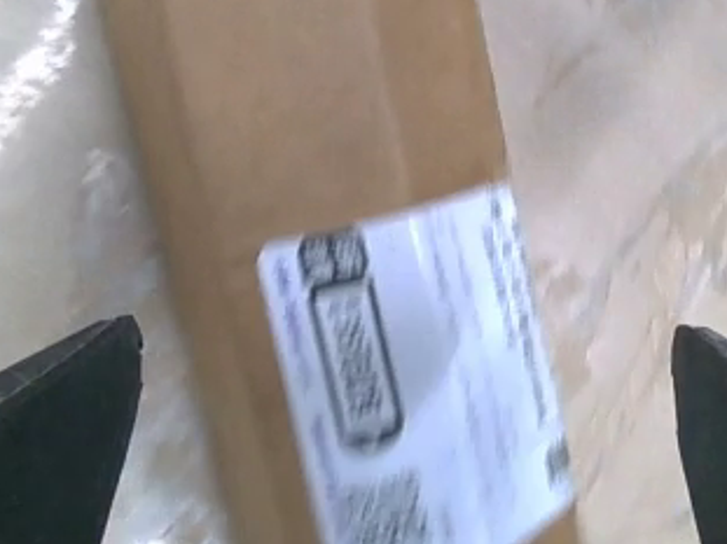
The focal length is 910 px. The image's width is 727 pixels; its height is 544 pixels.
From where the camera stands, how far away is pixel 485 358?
193mm

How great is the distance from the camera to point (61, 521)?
0.411 feet

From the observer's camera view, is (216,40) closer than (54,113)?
Yes

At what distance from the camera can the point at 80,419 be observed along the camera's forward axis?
0.130 m

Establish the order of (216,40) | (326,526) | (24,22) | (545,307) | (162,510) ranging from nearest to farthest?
1. (216,40)
2. (326,526)
3. (24,22)
4. (162,510)
5. (545,307)

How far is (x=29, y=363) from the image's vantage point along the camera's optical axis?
127 mm

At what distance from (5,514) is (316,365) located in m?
0.081

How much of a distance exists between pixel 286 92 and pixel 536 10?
5.64 inches

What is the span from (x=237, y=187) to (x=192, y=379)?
0.095m

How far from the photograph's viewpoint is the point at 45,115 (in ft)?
0.777

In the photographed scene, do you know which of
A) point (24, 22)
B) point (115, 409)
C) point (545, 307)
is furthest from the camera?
point (545, 307)

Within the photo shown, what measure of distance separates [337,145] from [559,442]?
0.088m

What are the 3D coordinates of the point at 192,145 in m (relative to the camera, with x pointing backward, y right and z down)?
(-0.170, -0.031, -0.023)

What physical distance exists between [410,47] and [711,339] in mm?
88

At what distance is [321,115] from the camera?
0.578ft

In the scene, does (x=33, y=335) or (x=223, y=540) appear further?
(x=223, y=540)

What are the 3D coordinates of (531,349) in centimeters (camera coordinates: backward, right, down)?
(-20.4, 3.8, 1.7)

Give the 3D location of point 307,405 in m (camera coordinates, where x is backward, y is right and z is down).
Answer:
(-0.184, -0.011, 0.026)

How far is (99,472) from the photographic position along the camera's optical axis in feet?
0.453

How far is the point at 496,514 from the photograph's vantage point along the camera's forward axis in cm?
19.5

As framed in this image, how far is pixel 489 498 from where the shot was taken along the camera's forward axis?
19.3 cm

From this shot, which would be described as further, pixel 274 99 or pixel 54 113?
pixel 54 113

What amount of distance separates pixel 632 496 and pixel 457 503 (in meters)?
0.144
